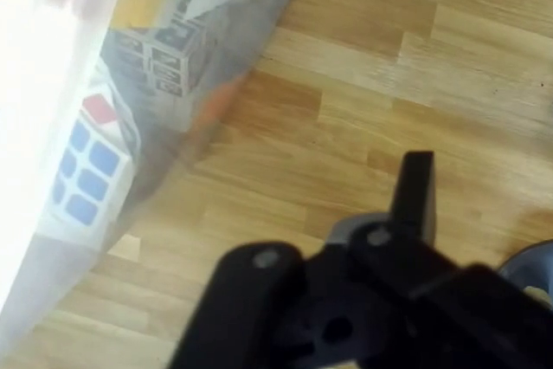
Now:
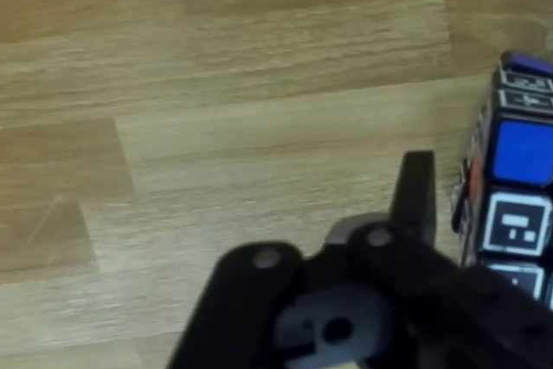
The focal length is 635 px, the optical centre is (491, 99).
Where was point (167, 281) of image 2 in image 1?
[421, 78]
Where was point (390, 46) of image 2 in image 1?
out of view
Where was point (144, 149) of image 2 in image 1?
[442, 21]
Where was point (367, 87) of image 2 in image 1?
[545, 36]
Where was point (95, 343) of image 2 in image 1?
[376, 91]
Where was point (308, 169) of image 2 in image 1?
[504, 58]
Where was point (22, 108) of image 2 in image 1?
out of view
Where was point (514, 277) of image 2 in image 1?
out of view
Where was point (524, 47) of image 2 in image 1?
out of view
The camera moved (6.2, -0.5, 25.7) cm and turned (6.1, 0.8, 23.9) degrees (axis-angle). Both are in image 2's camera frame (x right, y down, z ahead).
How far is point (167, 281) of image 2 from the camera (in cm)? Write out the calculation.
Match in image 1: (421, 78)
Lens distortion: small
With the camera's turn undone = (421, 78) rotated by (-6.1, -0.8, -23.9) degrees = (423, 176)
Disparity in x = 423 - 167 = 256 px
Pixels from centre = 423 - 491 = -68 px
Depth = (focal length * move right - pixels from centre * move ahead) / disparity = (635 * 6.2 - (-68) * 25.7) / 256 = (3937 - (-1747.6)) / 256 = 5684.6 / 256 = 22.2 cm
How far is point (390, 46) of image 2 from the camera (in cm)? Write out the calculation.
Match in image 1: out of view, so can't triangulate
Depth by eye ≈ 20.2 cm
